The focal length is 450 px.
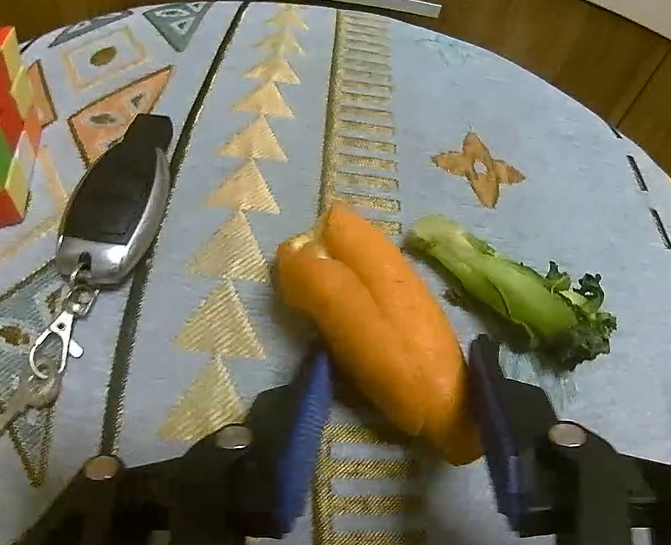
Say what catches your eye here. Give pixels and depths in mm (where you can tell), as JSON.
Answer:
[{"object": "patterned blue tablecloth", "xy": [550, 122], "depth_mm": 216}, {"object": "green vegetable stalk", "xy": [506, 291], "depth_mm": 137}, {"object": "ring", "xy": [81, 278]}]

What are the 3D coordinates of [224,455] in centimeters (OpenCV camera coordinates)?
(-2.1, 3.4, 7.8)

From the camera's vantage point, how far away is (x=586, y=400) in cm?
13.5

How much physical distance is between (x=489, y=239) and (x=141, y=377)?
5.20 inches

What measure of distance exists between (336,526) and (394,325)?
0.057m

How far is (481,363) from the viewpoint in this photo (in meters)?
0.105

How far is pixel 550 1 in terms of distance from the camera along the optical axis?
25.4 cm

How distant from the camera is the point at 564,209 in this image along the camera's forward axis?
0.181m

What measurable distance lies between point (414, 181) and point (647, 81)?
31.4cm

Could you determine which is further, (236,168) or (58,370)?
(236,168)

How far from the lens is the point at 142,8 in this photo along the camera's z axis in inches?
8.92

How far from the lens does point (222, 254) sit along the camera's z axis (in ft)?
0.485

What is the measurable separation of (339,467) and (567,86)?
0.353 m

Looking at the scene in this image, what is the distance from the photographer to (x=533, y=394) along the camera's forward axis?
3.58 inches

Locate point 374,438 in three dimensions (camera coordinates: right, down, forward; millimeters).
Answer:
(10, 47, 123)

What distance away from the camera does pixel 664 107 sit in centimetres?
33.9

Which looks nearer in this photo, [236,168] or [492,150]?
[236,168]

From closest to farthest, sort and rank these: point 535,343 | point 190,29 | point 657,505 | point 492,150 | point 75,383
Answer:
1. point 657,505
2. point 75,383
3. point 535,343
4. point 492,150
5. point 190,29
